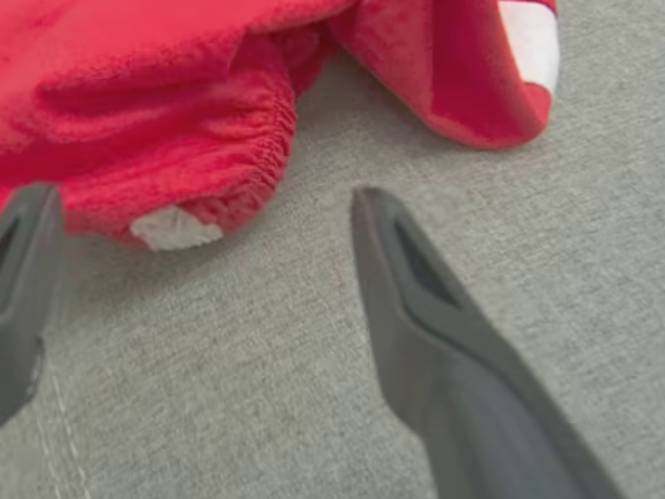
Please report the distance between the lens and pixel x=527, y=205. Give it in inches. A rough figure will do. 8 in
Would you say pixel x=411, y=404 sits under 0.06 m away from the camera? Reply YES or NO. NO
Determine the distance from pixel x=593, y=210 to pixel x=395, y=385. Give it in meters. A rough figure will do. 0.14 m
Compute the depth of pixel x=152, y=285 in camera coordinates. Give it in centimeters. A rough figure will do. 20 cm
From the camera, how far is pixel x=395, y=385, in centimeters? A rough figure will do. 9 cm
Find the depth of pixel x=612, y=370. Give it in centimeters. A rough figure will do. 19 cm
